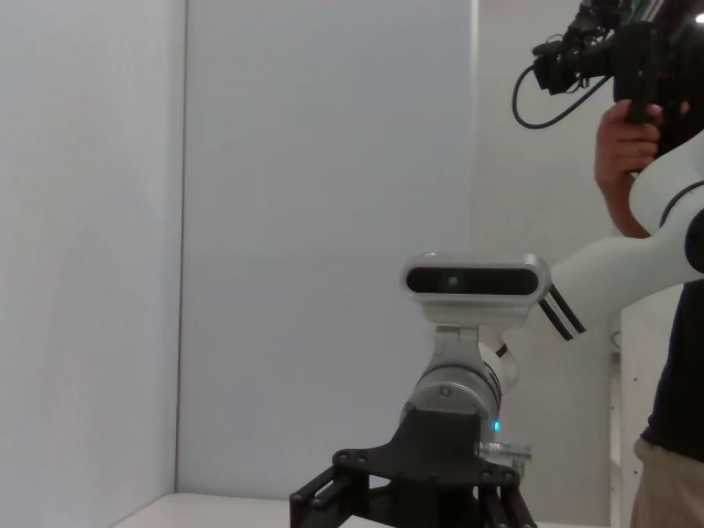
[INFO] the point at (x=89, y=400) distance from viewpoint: 674 mm
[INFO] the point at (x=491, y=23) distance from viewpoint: 1583 mm
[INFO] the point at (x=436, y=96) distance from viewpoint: 791 mm
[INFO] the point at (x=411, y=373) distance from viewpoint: 798 mm
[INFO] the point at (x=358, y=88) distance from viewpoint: 807 mm
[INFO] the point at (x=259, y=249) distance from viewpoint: 829 mm
